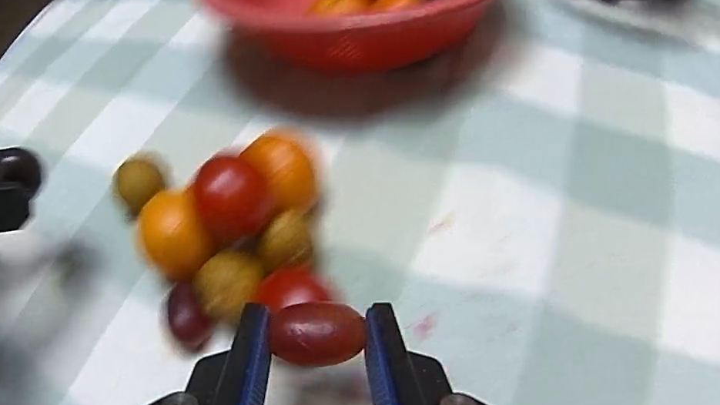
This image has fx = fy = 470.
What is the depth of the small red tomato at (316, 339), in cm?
12.5
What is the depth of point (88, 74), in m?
0.309
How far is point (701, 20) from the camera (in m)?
0.242
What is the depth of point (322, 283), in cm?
15.5
